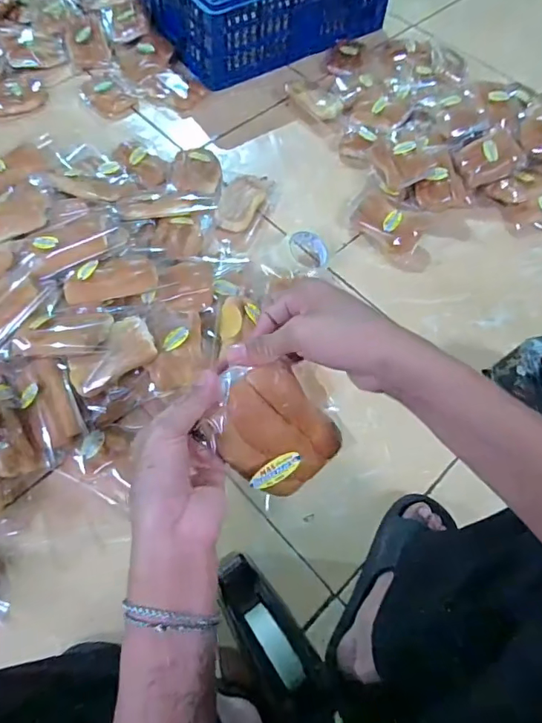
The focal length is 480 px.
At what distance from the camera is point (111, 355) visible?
70.2cm

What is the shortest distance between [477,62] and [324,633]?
1.442m

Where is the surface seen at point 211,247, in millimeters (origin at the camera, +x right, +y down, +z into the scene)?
(-119, -227, 935)

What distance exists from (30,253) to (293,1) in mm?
894

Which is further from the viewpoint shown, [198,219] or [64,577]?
[198,219]

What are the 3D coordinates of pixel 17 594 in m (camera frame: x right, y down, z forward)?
(-0.344, 0.315, 0.647)

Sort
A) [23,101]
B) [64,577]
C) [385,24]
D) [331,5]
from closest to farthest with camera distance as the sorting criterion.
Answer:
[64,577] < [23,101] < [331,5] < [385,24]

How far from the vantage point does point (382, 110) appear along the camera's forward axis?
3.522 feet

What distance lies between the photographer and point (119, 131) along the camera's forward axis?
1.072 metres

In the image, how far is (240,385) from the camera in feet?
1.215

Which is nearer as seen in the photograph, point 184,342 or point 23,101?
point 184,342

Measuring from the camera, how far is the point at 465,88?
3.480 feet

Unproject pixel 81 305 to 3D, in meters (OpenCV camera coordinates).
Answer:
(-0.301, -0.090, 0.744)

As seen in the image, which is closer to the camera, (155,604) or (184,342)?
(155,604)

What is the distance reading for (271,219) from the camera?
3.256 ft

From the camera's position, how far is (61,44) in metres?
1.152

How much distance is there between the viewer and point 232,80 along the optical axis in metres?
1.134

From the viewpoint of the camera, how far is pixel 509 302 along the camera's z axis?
3.038 feet

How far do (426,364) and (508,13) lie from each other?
1455mm

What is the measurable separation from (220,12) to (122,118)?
316mm

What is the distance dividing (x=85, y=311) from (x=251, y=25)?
0.821 meters

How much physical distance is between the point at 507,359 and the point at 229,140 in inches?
29.73

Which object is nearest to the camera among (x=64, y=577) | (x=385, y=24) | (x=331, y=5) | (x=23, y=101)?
(x=64, y=577)
